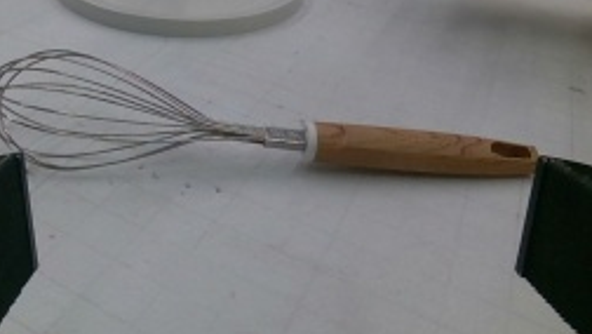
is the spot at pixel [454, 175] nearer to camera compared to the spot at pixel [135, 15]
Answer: Yep.
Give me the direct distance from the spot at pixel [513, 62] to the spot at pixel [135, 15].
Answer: It comes to 0.273m.
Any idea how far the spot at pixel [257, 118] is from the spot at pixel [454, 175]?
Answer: roughly 0.105m
